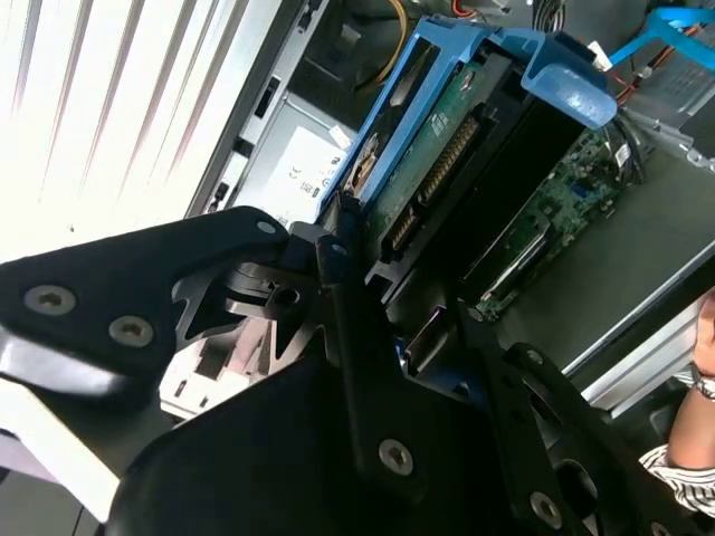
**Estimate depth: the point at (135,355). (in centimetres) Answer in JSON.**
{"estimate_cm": 6.6}

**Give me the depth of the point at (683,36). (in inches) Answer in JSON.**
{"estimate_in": 9.9}

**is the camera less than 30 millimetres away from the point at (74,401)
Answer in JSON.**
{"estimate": false}

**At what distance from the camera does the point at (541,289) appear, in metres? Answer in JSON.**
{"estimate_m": 0.497}

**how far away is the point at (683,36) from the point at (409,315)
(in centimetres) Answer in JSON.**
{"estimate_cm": 25.4}

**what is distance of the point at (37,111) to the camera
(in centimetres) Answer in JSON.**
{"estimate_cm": 44.5}

